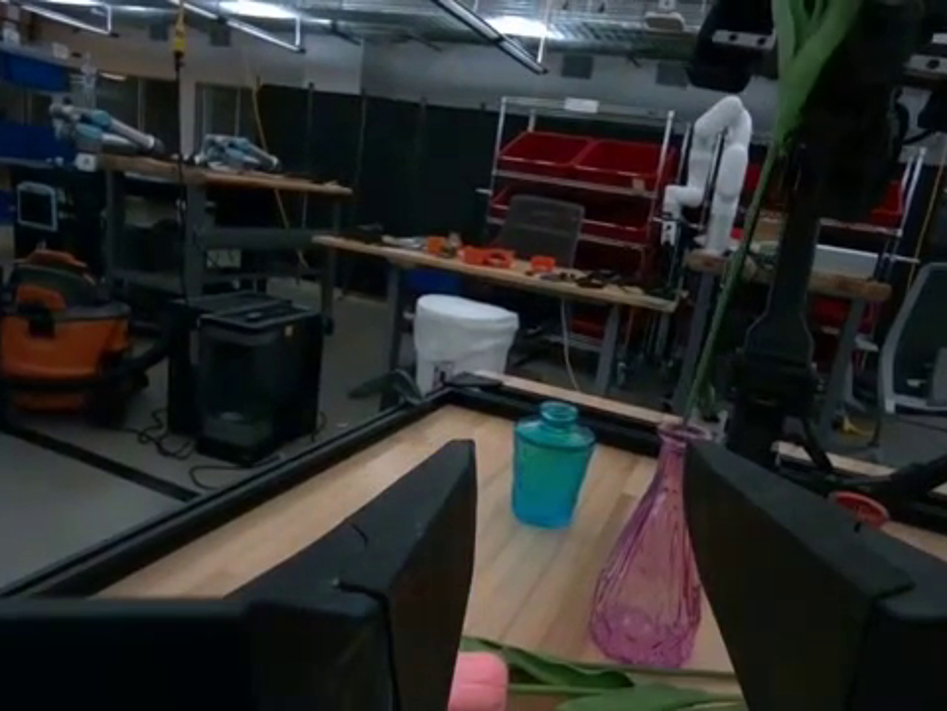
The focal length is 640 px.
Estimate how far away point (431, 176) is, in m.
4.267
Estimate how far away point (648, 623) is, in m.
0.391
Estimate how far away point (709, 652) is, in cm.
40.9
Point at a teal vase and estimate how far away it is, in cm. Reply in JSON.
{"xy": [553, 465], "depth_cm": 52.1}
